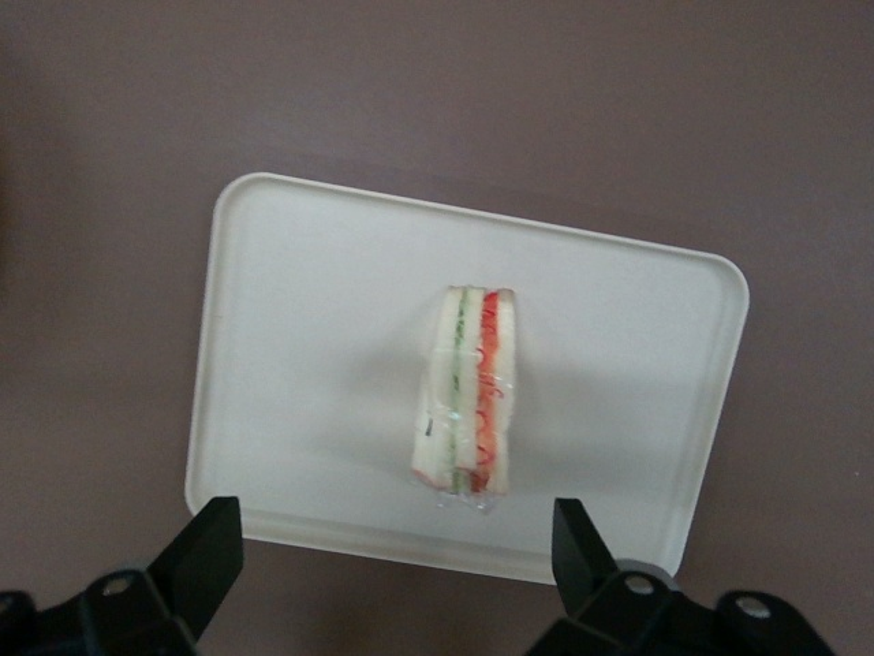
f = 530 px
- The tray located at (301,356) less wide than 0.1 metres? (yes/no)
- No
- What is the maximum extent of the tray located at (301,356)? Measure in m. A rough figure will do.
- 0.38 metres
